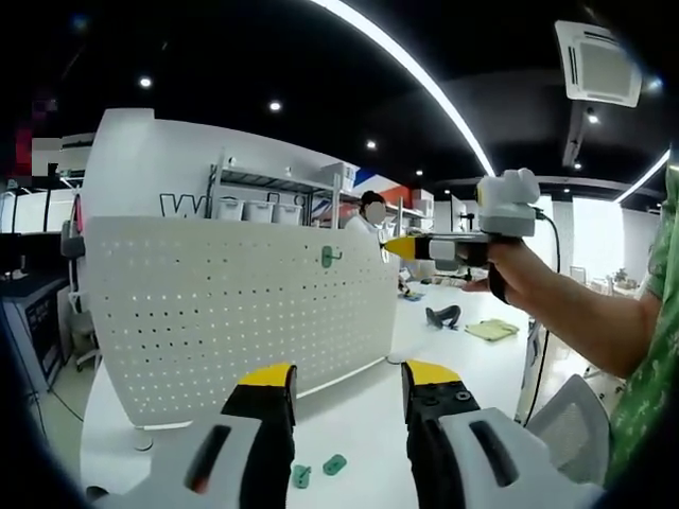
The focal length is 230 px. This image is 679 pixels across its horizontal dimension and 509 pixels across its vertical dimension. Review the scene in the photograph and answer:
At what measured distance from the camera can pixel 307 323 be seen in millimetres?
434

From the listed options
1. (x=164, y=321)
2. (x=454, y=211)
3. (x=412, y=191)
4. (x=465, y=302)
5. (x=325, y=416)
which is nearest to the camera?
(x=164, y=321)

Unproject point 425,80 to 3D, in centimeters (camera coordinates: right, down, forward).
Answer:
(69.5, -154.6, 137.2)

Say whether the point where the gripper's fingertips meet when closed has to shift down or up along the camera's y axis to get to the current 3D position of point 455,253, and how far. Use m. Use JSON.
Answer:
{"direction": "up", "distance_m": 0.057}

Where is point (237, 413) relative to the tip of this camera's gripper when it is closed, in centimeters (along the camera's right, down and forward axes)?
(-3.3, 0.0, -7.0)

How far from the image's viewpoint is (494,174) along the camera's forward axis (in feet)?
10.873

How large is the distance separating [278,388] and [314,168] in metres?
3.534

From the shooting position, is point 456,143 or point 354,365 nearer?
point 354,365

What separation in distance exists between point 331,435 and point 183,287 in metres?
0.355

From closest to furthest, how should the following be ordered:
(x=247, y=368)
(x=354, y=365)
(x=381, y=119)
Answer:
1. (x=247, y=368)
2. (x=354, y=365)
3. (x=381, y=119)

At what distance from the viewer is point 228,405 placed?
58mm

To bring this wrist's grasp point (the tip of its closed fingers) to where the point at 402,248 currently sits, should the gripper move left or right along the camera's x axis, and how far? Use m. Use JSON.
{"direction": "right", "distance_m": 0.071}

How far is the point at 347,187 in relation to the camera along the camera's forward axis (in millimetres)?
3063

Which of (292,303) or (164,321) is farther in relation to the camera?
(292,303)

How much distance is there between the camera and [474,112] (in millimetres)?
2118

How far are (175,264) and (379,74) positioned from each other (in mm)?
2569

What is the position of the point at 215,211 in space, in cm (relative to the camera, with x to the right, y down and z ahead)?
(-119.0, -44.6, 179.3)

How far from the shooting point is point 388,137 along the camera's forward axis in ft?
10.620

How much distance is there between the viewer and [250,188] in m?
2.601

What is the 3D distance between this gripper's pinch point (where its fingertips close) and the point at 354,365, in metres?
0.485

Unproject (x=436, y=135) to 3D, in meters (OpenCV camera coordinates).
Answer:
(1.462, -1.993, 2.974)

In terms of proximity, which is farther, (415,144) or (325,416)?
(415,144)

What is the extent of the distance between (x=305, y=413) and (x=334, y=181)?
273.7cm

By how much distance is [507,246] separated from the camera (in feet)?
0.620

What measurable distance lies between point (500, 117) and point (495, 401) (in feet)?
10.806

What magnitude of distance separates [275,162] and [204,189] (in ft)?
3.512

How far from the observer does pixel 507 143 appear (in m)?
2.594
